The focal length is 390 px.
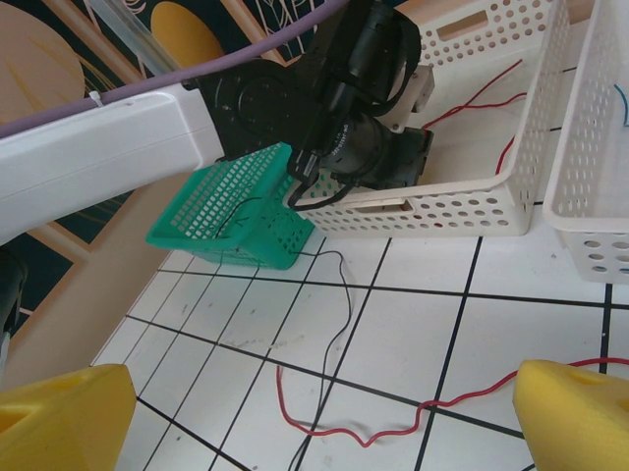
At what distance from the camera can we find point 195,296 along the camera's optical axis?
0.604m

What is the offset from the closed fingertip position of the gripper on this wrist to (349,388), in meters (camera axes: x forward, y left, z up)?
(0.249, -0.029, -0.097)

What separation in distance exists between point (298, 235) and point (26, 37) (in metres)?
0.630

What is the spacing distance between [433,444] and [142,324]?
1.736ft

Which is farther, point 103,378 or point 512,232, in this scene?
point 512,232

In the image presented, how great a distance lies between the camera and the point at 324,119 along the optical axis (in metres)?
0.285

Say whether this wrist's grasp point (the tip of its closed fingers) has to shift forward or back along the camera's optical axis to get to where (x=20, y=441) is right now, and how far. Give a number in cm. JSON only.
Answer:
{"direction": "back", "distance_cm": 3.2}

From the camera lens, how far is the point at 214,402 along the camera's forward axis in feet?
1.411

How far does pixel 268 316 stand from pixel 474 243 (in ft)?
0.814

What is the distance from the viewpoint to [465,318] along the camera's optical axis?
0.320 m

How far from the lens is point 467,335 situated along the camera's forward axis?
31.0 centimetres

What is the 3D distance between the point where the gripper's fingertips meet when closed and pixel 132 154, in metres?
0.211

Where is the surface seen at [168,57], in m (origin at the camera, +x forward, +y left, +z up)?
(0.832, 0.315, 0.394)

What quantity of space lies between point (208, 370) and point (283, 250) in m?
0.172

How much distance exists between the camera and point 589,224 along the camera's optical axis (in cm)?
22.1

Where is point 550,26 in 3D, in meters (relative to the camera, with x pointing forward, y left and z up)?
(0.366, -0.225, 0.204)

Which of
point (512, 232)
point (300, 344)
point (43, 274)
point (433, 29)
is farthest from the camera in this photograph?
point (43, 274)

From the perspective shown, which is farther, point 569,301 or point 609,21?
point 609,21

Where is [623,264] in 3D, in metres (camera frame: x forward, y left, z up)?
(0.245, -0.198, -0.016)

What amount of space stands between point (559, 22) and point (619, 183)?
0.198m

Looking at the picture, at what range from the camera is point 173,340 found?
1.842 feet

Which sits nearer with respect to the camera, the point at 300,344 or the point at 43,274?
the point at 300,344

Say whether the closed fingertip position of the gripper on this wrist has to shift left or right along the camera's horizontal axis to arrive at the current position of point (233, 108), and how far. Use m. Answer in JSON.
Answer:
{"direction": "left", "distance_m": 0.055}

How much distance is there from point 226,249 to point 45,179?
211mm

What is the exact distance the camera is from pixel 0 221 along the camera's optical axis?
0.230 meters

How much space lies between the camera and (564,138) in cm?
26.7

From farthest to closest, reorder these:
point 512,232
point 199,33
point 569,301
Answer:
point 199,33, point 512,232, point 569,301
